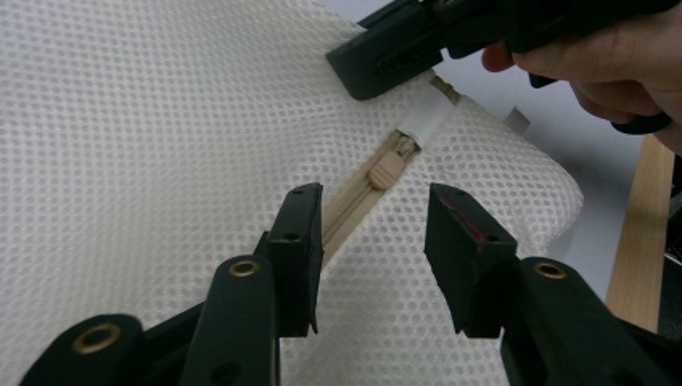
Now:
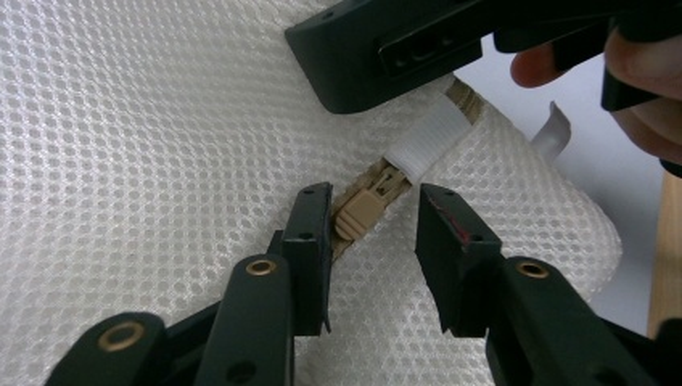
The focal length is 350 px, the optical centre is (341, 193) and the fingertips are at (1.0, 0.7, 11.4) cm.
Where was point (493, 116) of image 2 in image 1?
[468, 101]
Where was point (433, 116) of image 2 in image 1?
[426, 98]
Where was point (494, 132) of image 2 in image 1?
[472, 111]
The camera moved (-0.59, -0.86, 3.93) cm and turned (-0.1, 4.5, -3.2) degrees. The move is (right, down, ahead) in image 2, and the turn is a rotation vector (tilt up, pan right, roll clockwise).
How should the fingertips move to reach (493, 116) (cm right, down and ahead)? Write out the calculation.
Same point in image 1: (468, 101)
Lens distortion: small
With the camera's turn undone = (468, 101) rotated by (0.1, -4.5, 3.2) degrees = (443, 109)
Parallax in x = 443 - 493 = -50 px
Pixels from centre = 443 - 341 = 102 px
Depth = (focal length * move right - pixels from centre * move ahead) / parallax = (350 * (-0.59) - 102 * 3.93) / (-50) = (-206.5 - 400.86) / (-50) = -607.36 / (-50) = 12.1 cm
Right of the camera = (x - centre x) * depth / focal length = (493 - 341) * 12.1 / 350 = 5.3 cm
Down from the camera = (y - centre y) * depth / focal length = (116 - 193) * 12.1 / 350 = -2.7 cm
Offset = (right, down, depth) - fingertips = (5.3, -2.7, 12.1) - (1.0, 0.7, 11.4) = (4.3, -3.4, 0.7) cm
Is that point where the fingertips would close? no
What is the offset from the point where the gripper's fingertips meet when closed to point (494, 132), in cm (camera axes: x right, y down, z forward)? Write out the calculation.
Same point in image 1: (472, 111)
Lens distortion: small
With the camera's turn undone = (472, 111) rotated by (0.1, -4.5, 3.2) degrees = (446, 119)
Parallax in x = 446 - 494 = -48 px
Pixels from centre = 446 - 341 = 105 px
Depth = (focal length * move right - pixels from centre * move ahead) / parallax = (350 * (-0.59) - 105 * 3.93) / (-48) = (-206.5 - 412.65) / (-48) = -619.15 / (-48) = 12.9 cm
Right of the camera = (x - centre x) * depth / focal length = (494 - 341) * 12.9 / 350 = 5.6 cm
Down from the camera = (y - centre y) * depth / focal length = (132 - 193) * 12.9 / 350 = -2.2 cm
Offset = (right, down, depth) - fingertips = (5.6, -2.2, 12.9) - (1.0, 0.7, 11.4) = (4.6, -2.9, 1.5) cm
Is that point where the fingertips would close? no
